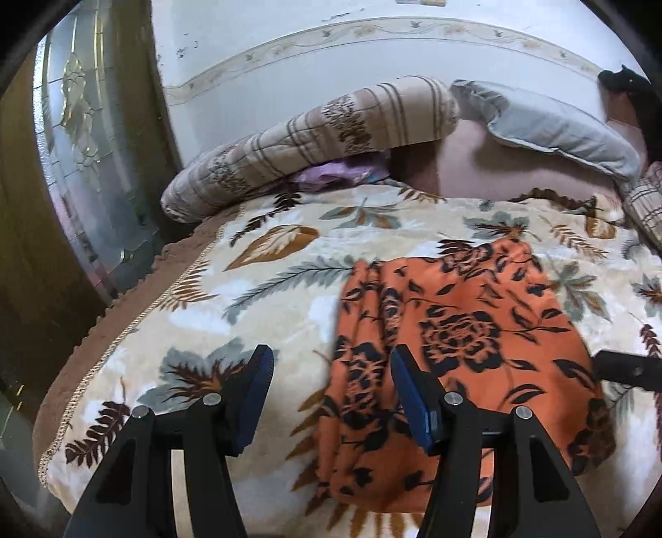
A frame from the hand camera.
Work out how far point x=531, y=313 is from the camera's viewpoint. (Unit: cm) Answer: About 19.2 centimetres.
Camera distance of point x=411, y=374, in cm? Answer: Somewhere near 9.2 centimetres.
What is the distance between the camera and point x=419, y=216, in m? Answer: Close to 0.455 metres.
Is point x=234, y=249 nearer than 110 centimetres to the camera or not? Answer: Yes
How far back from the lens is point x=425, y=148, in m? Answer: Somewhere near 0.509 metres.
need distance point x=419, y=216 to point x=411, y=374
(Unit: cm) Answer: The distance is about 42.3 centimetres.
